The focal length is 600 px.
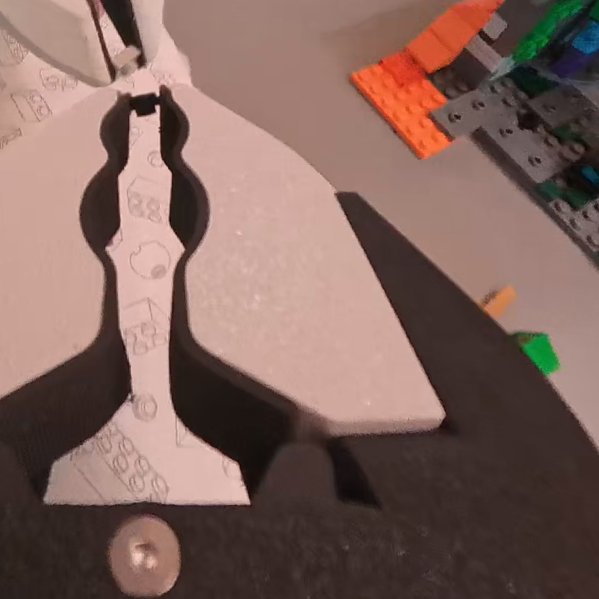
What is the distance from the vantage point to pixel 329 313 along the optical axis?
0.082 meters

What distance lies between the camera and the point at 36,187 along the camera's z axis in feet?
0.286

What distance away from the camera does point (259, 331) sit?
78mm

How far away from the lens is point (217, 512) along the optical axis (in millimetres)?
59

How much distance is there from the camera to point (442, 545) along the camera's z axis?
6.2 centimetres

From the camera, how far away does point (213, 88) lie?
245 millimetres

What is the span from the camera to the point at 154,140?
21.5cm
